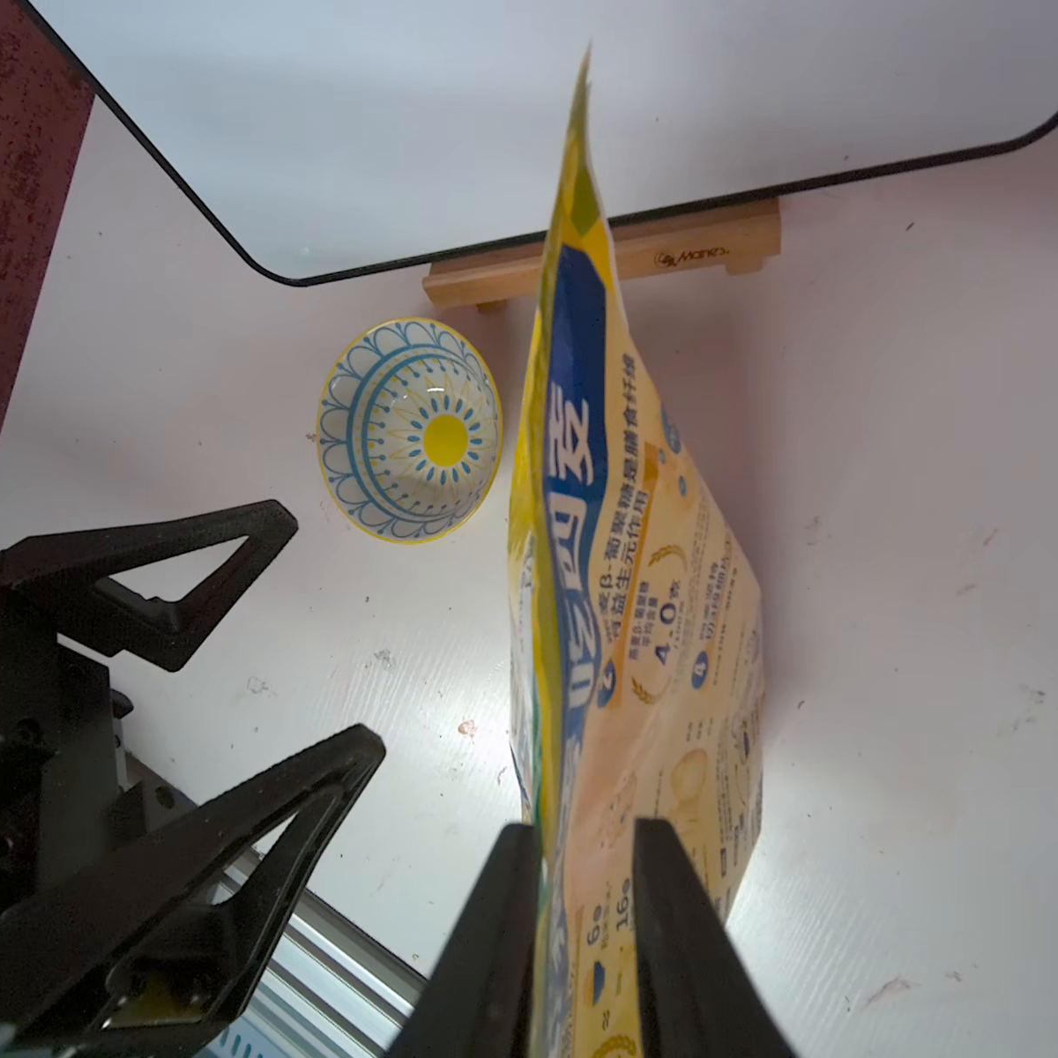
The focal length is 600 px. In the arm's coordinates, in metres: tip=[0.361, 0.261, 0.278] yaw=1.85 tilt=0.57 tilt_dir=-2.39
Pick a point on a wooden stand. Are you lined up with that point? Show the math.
Wooden stand: at (732, 236)
Where the gripper would land: (582, 856)
Gap right in the picture: about 0.017 m
Gap up in the picture: about 0.187 m
Picture right, in the arm's axes = (cos(yaw), sin(yaw)) = (cos(1.85), sin(1.85)) = (-0.276, 0.961)
Picture up, in the arm's axes = (-sin(yaw), cos(yaw)) = (-0.961, -0.276)
Move = gap right * picture right + gap up * picture up = 0.017 * (-0.276, 0.961) + 0.187 * (-0.961, -0.276) = (-0.184, -0.035) m
Target = tip + move = (0.361, 0.261) + (-0.184, -0.035) = (0.177, 0.226) m
Length of the move = sqrt((-0.184)^2 + (-0.035)^2) = 0.187 m
Lined up (within 0.02 m)? 0.187 >= 0.02, so no
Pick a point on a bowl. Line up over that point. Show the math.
Bowl: at (408, 413)
Where the gripper would land: (582, 856)
Gap right in the picture: about -0.190 m
Gap up in the picture: about 0.126 m
Picture right, in the arm's axes = (cos(yaw), sin(yaw)) = (cos(1.85), sin(1.85)) = (-0.276, 0.961)
Picture up, in the arm's axes = (-sin(yaw), cos(yaw)) = (-0.961, -0.276)
Move = gap right * picture right + gap up * picture up = -0.190 * (-0.276, 0.961) + 0.126 * (-0.961, -0.276) = (-0.069, -0.217) m
Target = tip + move = (0.361, 0.261) + (-0.069, -0.217) = (0.292, 0.044) m
Length of the move = sqrt((-0.069)^2 + (-0.217)^2) = 0.228 m
Lined up to begin with (within 0.02 m)? 0.228 >= 0.02, so no
